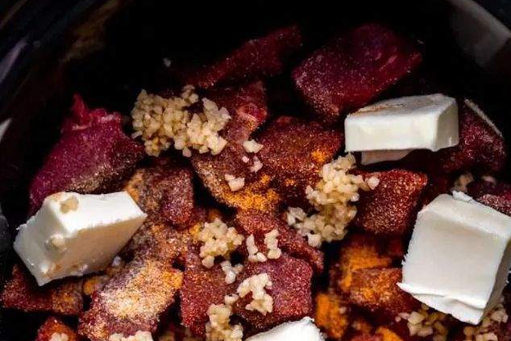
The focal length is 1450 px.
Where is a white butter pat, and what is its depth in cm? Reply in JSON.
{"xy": [461, 256], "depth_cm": 49.4}
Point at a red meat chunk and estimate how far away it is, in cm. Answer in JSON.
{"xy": [354, 70], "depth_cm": 49.7}
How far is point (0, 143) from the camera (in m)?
0.477
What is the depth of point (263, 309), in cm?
49.1
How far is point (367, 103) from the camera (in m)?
0.501
